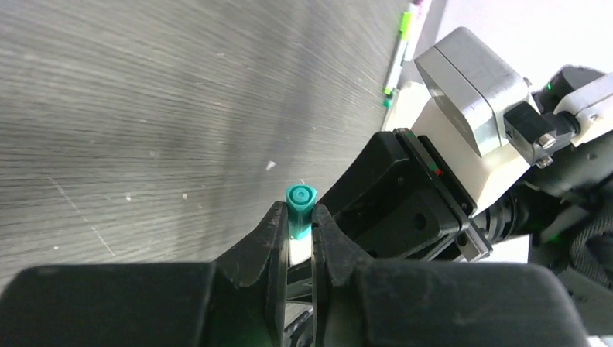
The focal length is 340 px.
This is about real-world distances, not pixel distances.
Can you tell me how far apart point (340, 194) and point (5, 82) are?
14.6cm

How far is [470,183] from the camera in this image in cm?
15.5

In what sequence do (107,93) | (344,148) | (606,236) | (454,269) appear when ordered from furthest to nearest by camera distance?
(344,148), (606,236), (107,93), (454,269)

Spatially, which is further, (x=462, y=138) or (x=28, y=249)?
(x=462, y=138)

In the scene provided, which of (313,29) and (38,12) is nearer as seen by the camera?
(38,12)

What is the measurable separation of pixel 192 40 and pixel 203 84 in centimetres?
2.2

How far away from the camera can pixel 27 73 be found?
105mm

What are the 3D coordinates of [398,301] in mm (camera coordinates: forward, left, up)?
(32, -9, -12)

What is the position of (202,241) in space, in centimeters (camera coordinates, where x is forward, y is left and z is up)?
(20.7, 6.5, -4.2)

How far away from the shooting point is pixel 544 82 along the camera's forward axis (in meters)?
0.630

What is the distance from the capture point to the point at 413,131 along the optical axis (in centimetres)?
18.4

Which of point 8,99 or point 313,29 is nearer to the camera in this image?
point 8,99

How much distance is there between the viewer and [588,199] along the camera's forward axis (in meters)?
0.188

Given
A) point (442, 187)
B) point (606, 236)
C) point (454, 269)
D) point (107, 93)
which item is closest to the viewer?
point (454, 269)

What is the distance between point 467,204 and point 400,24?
0.353 meters

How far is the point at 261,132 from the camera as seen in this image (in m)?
0.229

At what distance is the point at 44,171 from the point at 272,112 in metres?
0.143

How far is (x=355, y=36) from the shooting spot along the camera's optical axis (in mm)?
322

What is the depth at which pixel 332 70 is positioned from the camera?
0.978ft

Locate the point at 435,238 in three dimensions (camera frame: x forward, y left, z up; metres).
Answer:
(0.146, -0.056, -0.028)

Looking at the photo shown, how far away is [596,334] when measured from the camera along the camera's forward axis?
20.2 cm

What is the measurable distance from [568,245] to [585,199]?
0.031m

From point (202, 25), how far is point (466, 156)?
0.457 feet
